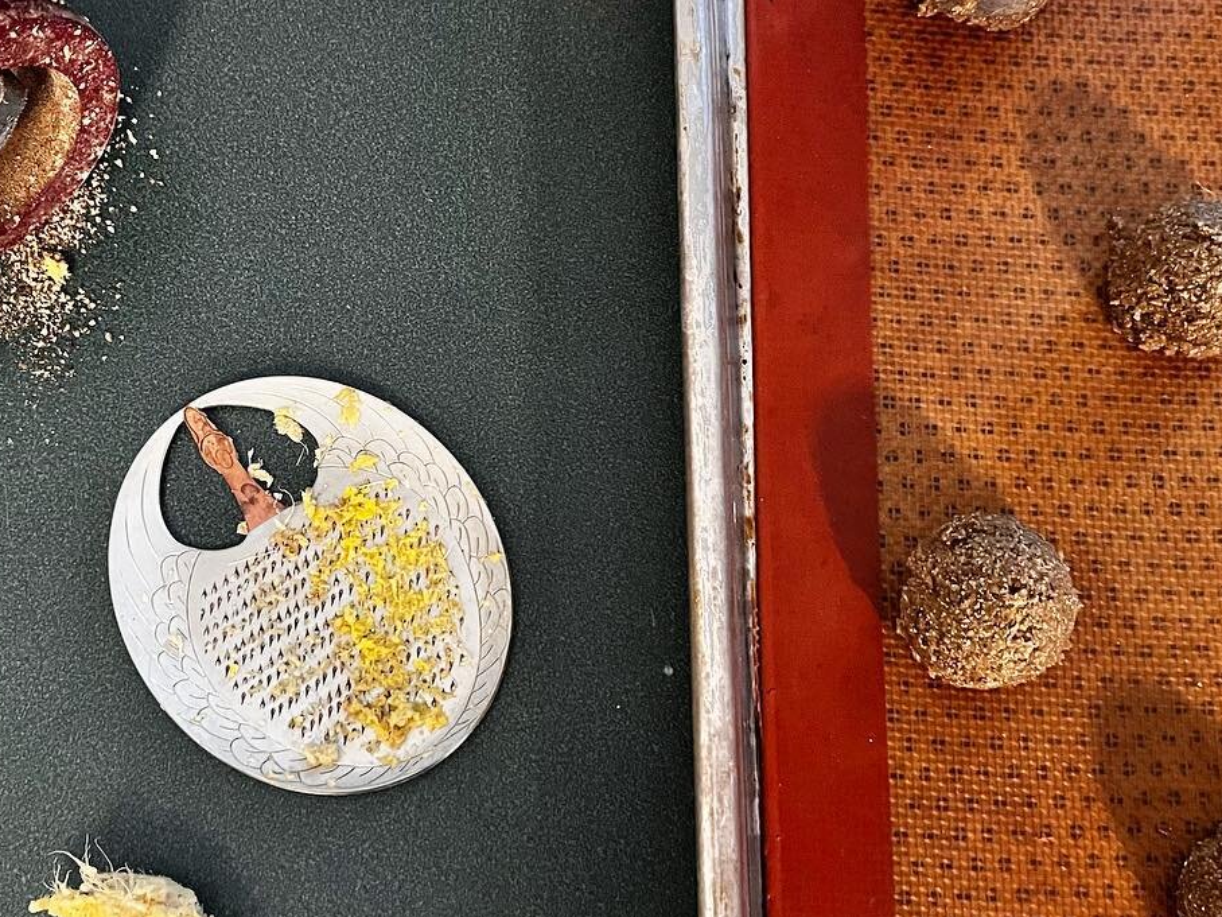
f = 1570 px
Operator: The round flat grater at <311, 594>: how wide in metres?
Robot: about 0.081 m
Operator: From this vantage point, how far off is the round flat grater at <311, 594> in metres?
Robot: about 0.334 m
